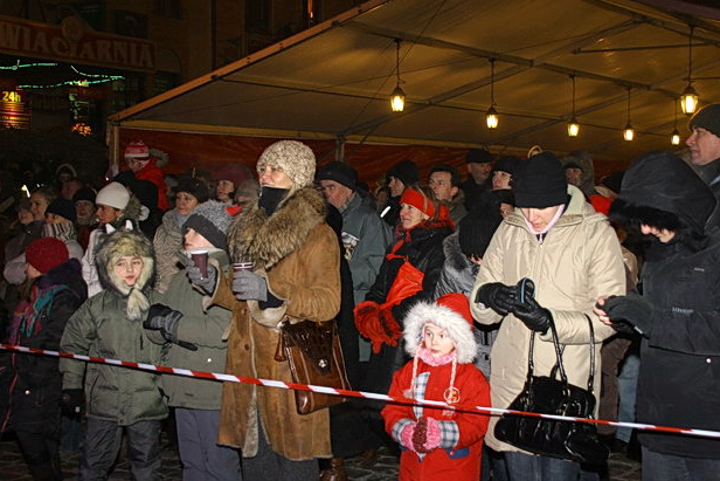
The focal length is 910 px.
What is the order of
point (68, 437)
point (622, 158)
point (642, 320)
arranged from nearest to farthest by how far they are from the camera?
point (642, 320)
point (68, 437)
point (622, 158)

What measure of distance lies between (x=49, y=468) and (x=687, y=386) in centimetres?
450

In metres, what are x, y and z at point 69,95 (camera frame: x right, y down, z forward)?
(-8.29, -4.13, 26.29)

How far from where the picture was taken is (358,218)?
7.43 metres

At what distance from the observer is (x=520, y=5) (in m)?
11.9

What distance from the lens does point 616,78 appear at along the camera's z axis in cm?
1680

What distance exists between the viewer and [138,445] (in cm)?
584

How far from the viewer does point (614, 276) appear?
14.0 feet

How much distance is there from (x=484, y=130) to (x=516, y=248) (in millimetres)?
15159

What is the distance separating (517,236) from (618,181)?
145 inches

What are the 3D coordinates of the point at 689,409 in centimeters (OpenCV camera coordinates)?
(143, 73, 387)

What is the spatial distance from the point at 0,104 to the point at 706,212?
20766 mm

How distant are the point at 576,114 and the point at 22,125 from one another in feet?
42.7

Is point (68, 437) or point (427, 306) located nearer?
point (427, 306)

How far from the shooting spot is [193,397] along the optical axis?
5.45 metres

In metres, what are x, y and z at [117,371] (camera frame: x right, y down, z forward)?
(-1.55, 0.84, 5.81)

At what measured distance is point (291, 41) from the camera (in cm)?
1203

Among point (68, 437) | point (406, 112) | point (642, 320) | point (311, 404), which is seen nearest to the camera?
point (642, 320)

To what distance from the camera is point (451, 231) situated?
643 cm

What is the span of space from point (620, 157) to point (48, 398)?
19.2 m

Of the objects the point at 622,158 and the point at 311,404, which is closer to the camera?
the point at 311,404

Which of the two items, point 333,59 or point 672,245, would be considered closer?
point 672,245

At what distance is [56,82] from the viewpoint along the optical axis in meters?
22.4
